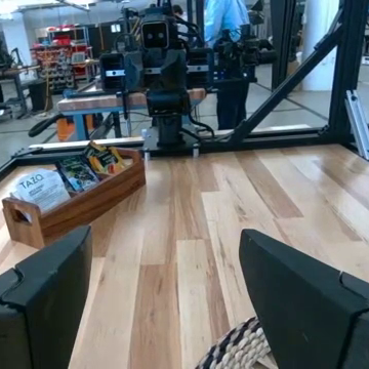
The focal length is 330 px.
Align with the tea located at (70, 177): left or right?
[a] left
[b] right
[a] left
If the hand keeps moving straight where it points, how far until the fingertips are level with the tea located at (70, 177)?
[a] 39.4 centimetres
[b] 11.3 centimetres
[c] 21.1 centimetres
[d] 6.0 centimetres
[a] 39.4 centimetres
